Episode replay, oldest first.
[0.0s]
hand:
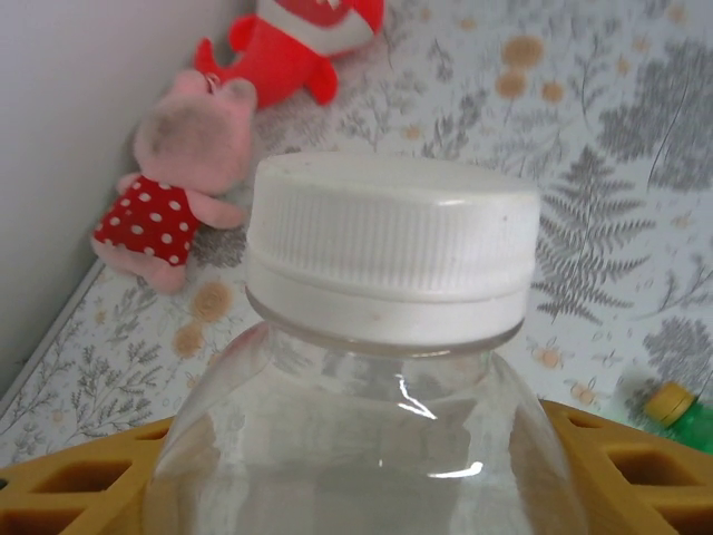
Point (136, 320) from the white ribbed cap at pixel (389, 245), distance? About 42.4 cm.
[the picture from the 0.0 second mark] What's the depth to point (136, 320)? About 42.2 cm.
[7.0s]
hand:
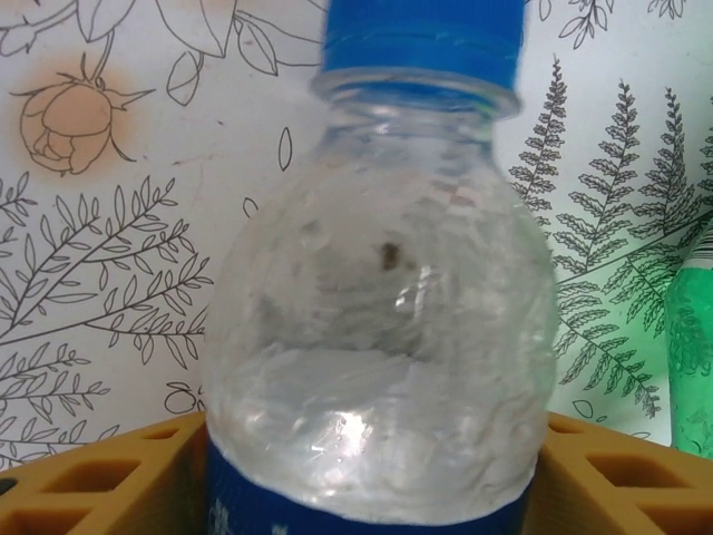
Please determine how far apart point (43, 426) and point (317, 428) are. About 8.0 cm.
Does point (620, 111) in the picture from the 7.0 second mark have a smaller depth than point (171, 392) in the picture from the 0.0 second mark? Yes.
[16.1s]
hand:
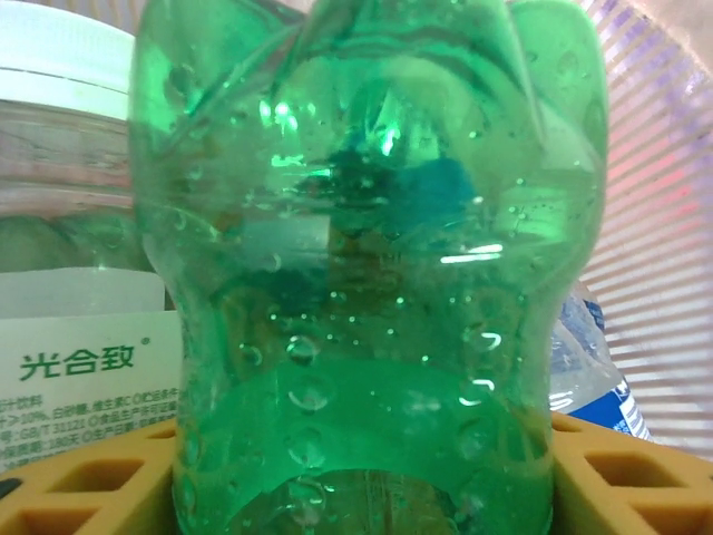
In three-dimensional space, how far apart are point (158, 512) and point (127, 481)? About 0.7 cm.
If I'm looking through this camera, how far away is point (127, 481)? About 6.6 cm.
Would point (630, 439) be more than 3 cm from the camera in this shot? Yes.
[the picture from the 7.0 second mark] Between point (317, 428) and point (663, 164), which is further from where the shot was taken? Point (663, 164).
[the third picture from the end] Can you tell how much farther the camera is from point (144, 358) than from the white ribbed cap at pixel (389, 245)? About 35.0 cm.
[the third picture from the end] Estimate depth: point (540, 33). About 43.3 cm.
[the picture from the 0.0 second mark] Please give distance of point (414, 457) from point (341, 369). About 1.6 cm.
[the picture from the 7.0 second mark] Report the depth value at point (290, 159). About 9.5 cm.
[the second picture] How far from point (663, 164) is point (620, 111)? About 1.8 cm.
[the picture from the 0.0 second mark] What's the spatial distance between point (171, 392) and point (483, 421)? About 38.4 cm.
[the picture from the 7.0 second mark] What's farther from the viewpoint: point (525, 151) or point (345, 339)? Point (525, 151).
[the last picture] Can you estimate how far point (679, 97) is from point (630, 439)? About 12.7 cm.
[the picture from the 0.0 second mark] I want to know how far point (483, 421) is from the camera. About 6.8 cm.
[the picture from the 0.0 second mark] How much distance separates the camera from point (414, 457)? About 6.0 cm.
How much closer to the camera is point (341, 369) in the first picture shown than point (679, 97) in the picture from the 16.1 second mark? 7.9 cm.
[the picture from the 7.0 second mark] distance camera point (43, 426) About 10.1 cm.
